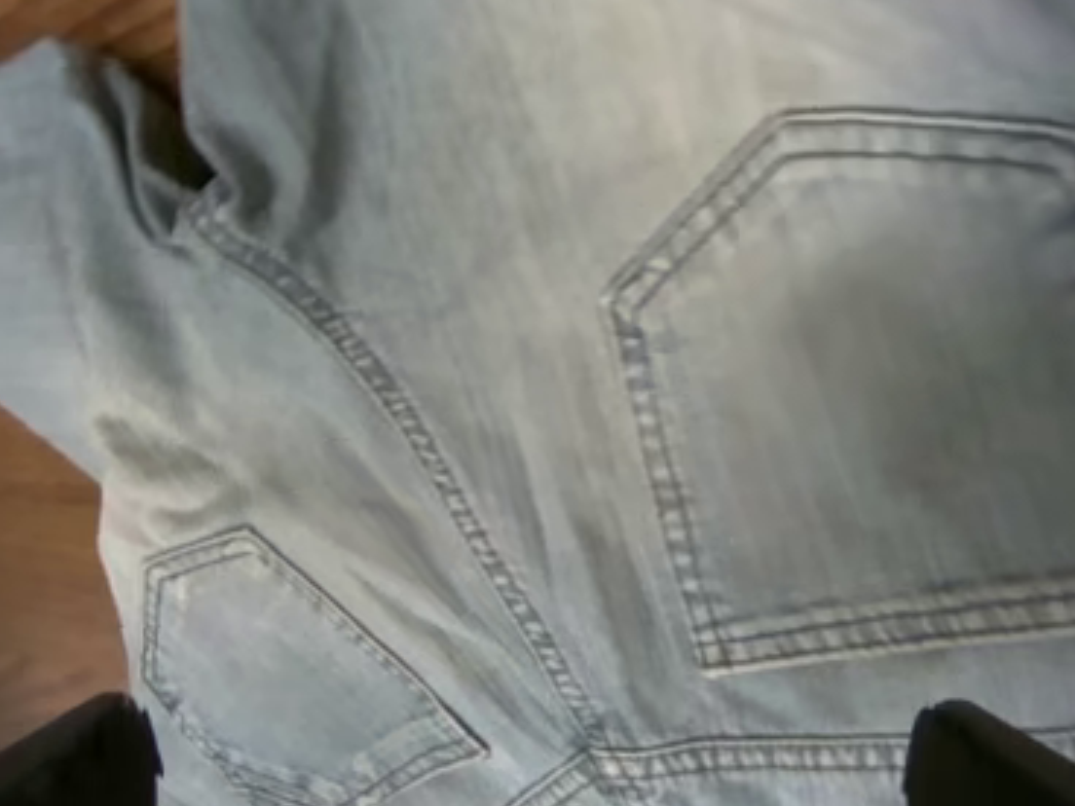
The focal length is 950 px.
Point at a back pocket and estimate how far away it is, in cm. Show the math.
Location: (933, 392)
Edges: (861, 111), (988, 639)
Size in the image = sqrt((988 - 861)^2 + (639 - 111)^2) = 543 px
True size: about 13.2 cm
Distance = focal length * true size / size in the image = 950 * 13.2 / 543 = 23.1 cm
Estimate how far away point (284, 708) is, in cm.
36.2
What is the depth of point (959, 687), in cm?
24.0
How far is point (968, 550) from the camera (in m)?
0.230
